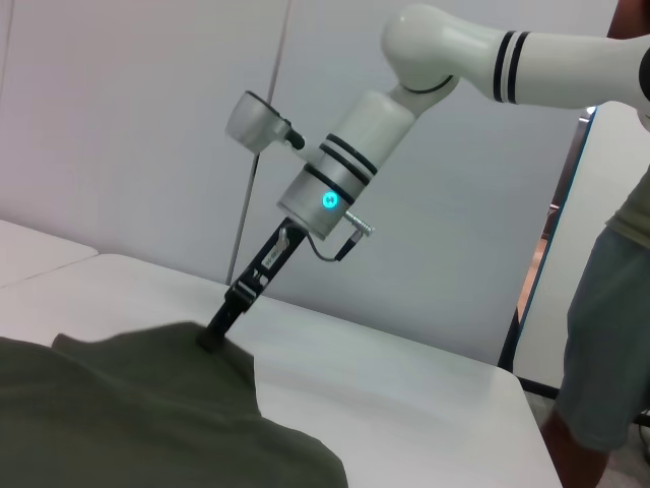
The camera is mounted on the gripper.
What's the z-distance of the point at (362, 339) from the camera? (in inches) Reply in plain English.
The point at (362, 339) lies at roughly 30.5 inches from the camera.
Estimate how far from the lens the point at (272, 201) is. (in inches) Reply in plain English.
The camera is separated from the point at (272, 201) by 32.6 inches.
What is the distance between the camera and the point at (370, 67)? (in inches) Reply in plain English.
The point at (370, 67) is at a depth of 30.5 inches.
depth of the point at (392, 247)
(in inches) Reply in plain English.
The camera sees the point at (392, 247) at a depth of 32.0 inches.
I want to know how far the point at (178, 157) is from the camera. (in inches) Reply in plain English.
Measured from the camera, the point at (178, 157) is 32.9 inches away.
